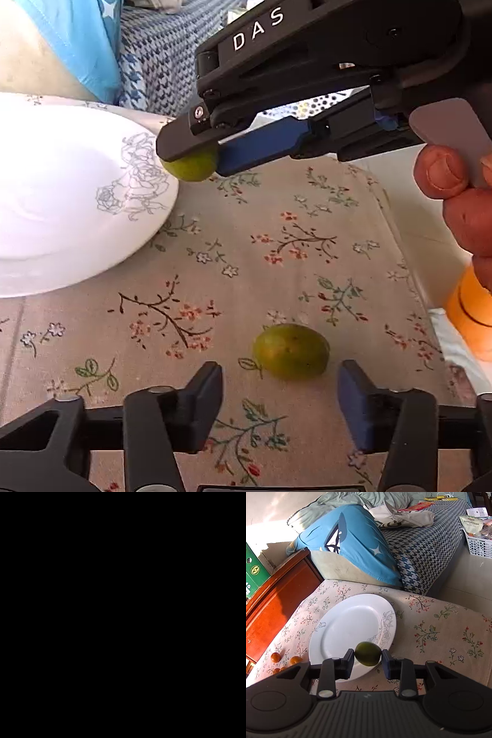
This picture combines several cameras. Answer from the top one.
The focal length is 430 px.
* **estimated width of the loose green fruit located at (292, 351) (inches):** 1.5
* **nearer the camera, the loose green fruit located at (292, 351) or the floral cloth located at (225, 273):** loose green fruit
